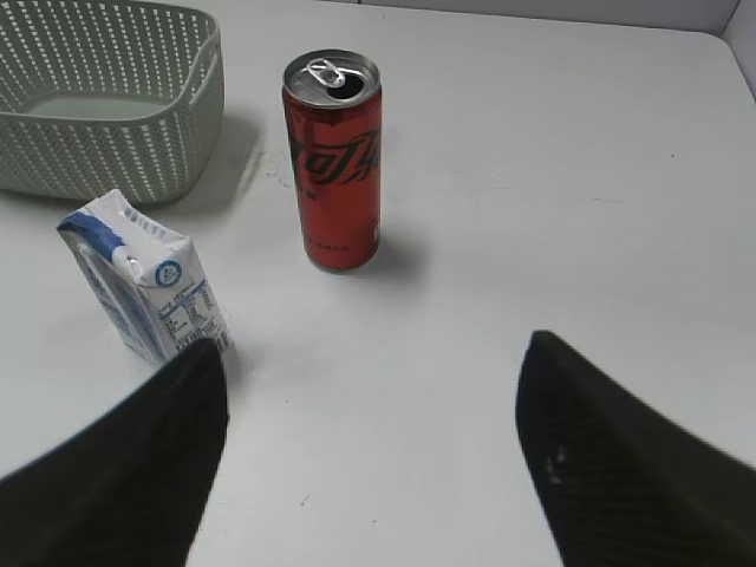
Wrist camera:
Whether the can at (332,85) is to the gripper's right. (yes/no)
no
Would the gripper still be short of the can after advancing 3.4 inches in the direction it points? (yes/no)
yes
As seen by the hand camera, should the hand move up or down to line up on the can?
up
